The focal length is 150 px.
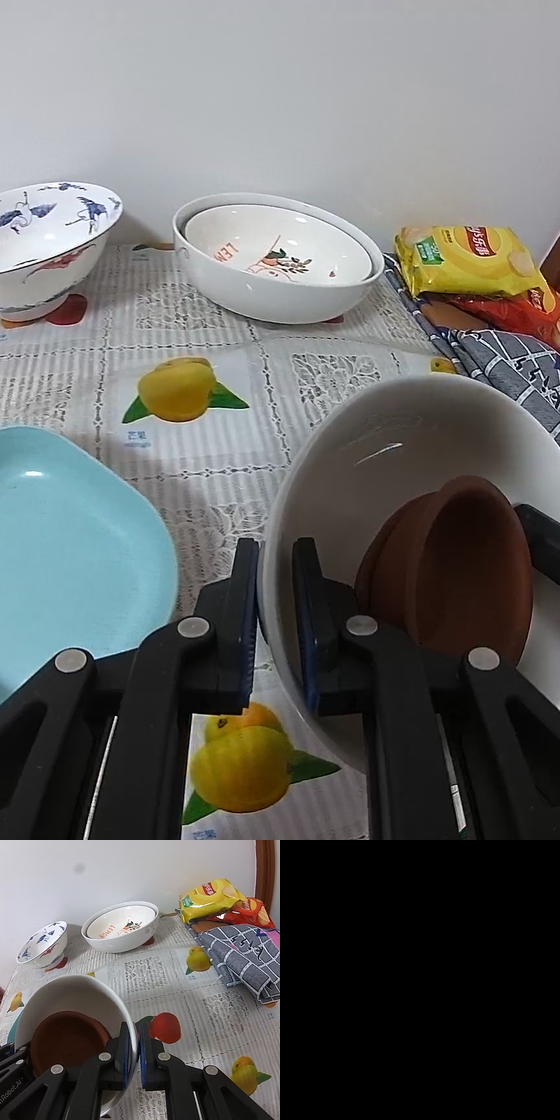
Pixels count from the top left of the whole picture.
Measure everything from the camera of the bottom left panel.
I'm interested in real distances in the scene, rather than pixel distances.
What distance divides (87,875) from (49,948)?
0.235 m

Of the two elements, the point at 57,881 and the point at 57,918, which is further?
the point at 57,918

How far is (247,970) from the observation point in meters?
0.194

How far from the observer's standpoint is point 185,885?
0.401m

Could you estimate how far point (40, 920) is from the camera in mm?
407

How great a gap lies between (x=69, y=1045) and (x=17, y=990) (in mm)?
415

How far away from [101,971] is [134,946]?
0.298ft

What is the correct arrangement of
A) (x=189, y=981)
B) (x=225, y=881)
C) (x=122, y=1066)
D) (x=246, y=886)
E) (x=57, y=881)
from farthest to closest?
(x=246, y=886), (x=57, y=881), (x=225, y=881), (x=189, y=981), (x=122, y=1066)

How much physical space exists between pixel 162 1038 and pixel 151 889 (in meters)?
0.405

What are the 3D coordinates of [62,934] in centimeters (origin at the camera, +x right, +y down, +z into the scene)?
(-19.4, -11.6, 34.3)

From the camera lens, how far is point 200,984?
265mm

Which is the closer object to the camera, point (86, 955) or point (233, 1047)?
point (233, 1047)

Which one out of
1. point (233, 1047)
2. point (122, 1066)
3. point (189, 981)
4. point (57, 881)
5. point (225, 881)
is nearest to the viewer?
point (122, 1066)

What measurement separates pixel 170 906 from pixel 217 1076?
0.488 m

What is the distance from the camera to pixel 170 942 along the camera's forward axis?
358mm

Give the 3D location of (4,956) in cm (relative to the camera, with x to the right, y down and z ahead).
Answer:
(-56.8, -10.7, 45.8)

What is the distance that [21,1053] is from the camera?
87 millimetres

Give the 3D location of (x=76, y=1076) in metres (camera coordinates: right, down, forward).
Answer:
(-0.032, 0.049, 0.062)

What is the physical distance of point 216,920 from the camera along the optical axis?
1.198 feet

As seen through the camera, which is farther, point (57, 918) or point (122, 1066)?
point (57, 918)

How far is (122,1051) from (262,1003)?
0.240 meters

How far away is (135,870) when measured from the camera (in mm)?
357

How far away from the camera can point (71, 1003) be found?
5.45 inches
